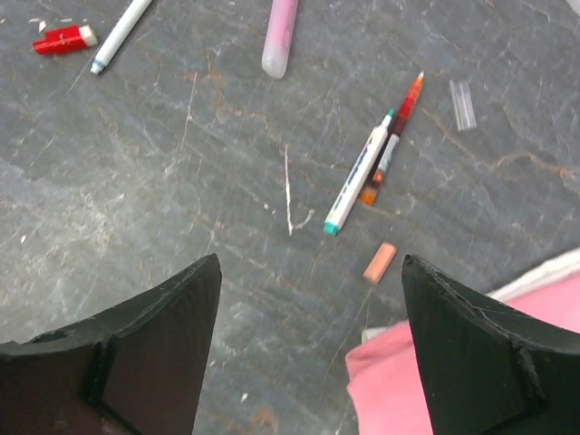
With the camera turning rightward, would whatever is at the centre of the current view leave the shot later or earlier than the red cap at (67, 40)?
Later

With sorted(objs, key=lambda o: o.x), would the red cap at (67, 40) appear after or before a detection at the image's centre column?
Before

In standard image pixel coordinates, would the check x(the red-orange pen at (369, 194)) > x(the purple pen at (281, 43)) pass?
Yes

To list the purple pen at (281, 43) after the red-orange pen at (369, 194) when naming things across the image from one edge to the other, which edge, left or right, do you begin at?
Right

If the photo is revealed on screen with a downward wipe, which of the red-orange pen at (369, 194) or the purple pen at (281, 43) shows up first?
The purple pen

